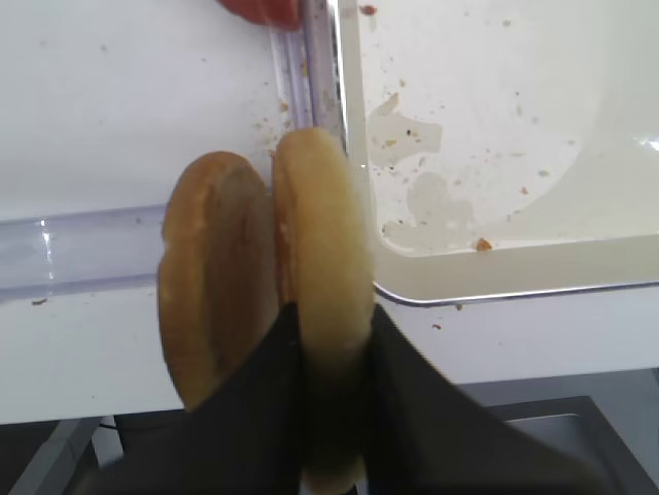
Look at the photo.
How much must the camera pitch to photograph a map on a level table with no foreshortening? 24 degrees
